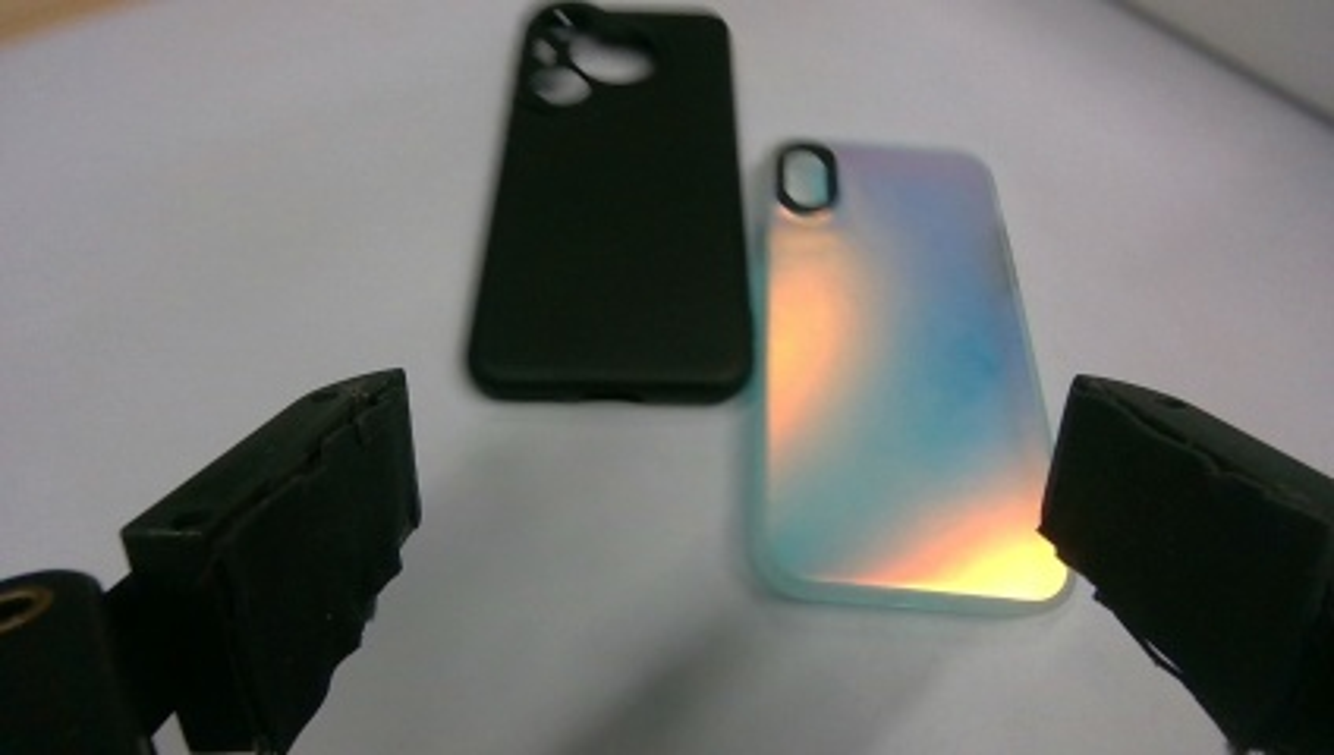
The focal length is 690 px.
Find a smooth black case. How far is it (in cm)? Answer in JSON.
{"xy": [615, 294], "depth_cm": 18.8}
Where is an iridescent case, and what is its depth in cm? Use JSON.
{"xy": [904, 435], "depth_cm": 18.0}
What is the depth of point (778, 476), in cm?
17.2
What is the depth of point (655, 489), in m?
0.170
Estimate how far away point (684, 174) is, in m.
0.211
